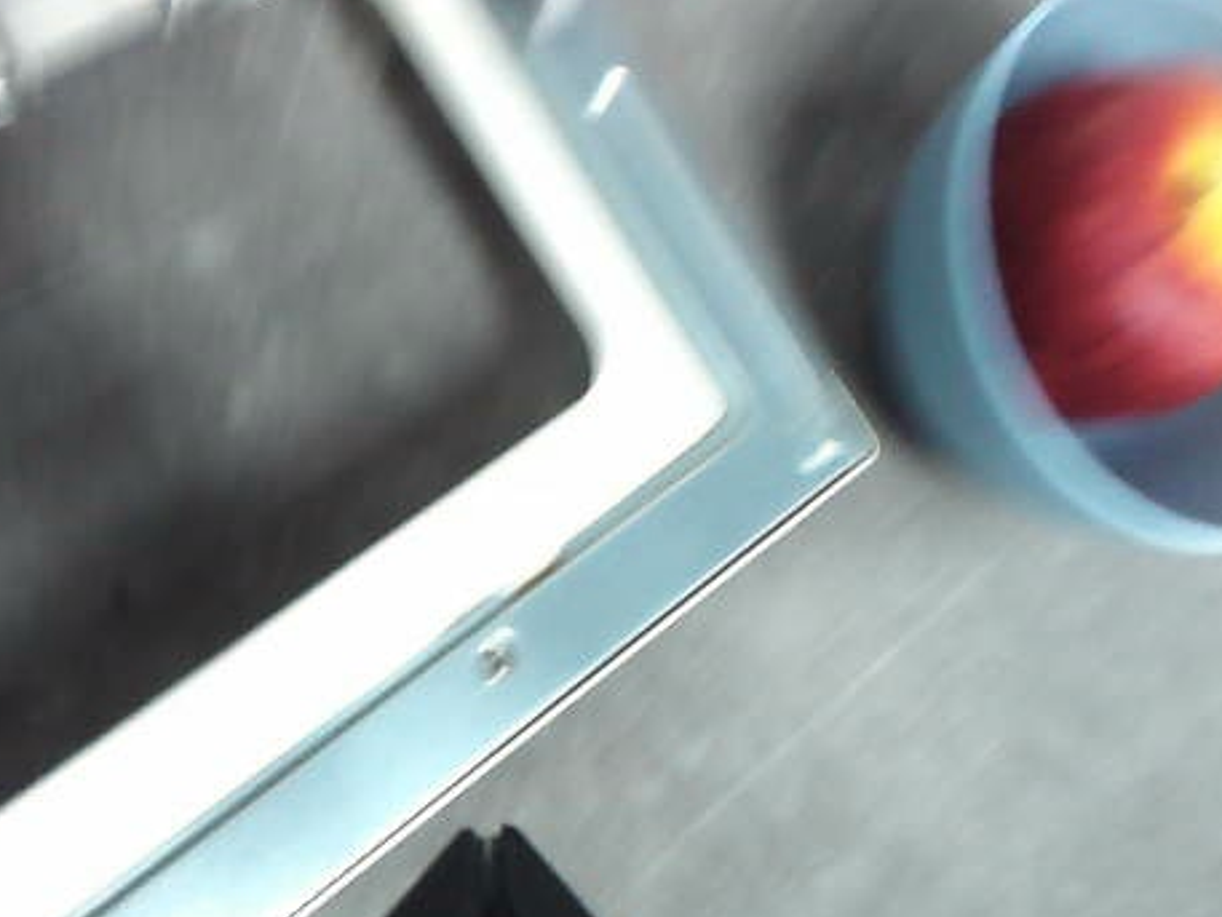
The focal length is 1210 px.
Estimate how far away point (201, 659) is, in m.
0.234
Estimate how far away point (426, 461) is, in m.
0.253
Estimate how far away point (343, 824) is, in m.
0.196
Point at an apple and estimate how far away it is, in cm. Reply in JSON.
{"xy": [1161, 191], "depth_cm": 23.5}
